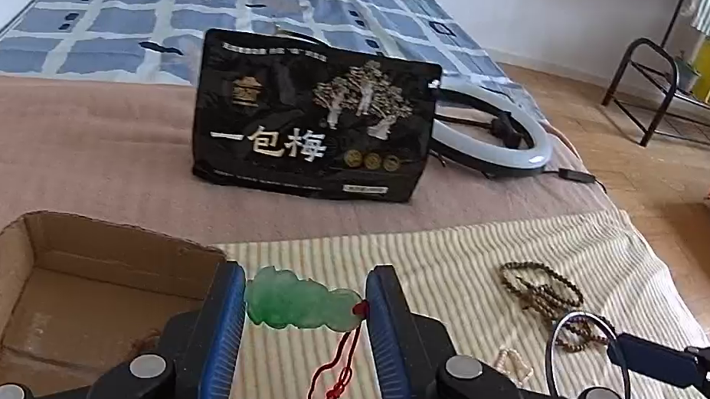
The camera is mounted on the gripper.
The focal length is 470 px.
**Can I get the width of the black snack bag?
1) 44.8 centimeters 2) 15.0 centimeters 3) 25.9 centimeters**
2) 15.0 centimeters

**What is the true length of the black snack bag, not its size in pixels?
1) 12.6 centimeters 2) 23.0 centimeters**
2) 23.0 centimeters

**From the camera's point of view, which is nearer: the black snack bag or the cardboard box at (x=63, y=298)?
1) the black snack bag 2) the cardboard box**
2) the cardboard box

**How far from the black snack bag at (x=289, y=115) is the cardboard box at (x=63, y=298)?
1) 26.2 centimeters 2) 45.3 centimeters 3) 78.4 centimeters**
1) 26.2 centimeters

